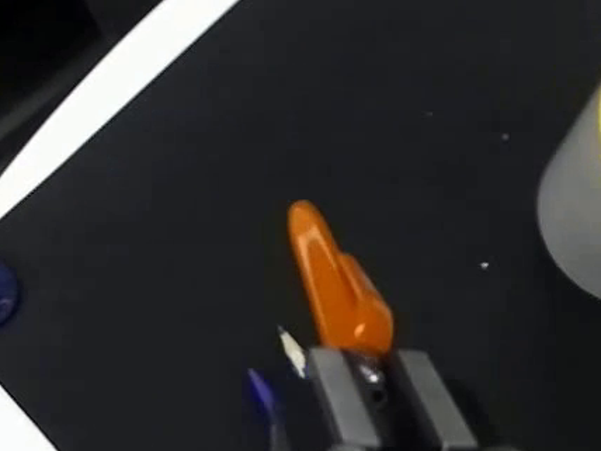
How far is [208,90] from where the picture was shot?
0.42m

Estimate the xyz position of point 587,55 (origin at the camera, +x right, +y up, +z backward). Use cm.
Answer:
(11.6, 6.9, -42.1)

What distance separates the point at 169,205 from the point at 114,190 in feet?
0.08

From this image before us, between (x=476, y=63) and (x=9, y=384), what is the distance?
238mm

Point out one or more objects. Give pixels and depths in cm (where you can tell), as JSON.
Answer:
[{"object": "black mat", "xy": [421, 75], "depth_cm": 42.1}, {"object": "pen", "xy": [329, 278]}]

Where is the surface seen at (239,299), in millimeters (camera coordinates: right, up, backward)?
(-26, -31, -396)

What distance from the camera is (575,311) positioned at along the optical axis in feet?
1.28

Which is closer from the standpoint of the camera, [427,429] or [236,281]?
[427,429]

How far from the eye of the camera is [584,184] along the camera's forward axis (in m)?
0.34

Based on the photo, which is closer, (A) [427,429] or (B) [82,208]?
(A) [427,429]

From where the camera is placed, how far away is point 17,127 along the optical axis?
0.86 meters

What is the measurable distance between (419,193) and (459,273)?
37 millimetres

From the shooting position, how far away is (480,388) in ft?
1.26

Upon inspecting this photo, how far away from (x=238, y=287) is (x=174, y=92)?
0.304 ft

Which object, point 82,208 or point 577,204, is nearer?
point 577,204

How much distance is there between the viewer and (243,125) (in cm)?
41.8

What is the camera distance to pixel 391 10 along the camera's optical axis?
1.411ft

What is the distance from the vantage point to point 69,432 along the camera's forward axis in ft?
1.26
